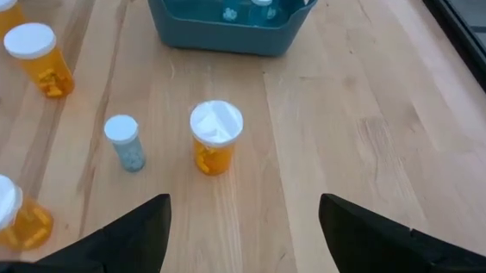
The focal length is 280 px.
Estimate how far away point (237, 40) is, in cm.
34.4
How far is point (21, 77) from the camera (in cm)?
32.5
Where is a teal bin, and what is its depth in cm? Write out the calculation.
Location: (192, 26)
Edge pixels: (156, 27), (299, 27)
Apparent size = 299 - 156 = 143 px
Actual size ≈ 17.3 cm
Distance from the camera = focal length × actual size / apparent size = 280 × 17.3 / 143 = 33.9 cm
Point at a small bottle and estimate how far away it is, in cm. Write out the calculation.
Location: (29, 40)
Edge pixels: (28, 72), (57, 46)
Apparent size = √((57 - 28)² + (72 - 46)²) = 39 px
Actual size ≈ 3.9 cm
Distance from the camera = focal length × actual size / apparent size = 280 × 3.9 / 39 = 28.0 cm
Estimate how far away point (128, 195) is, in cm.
26.5
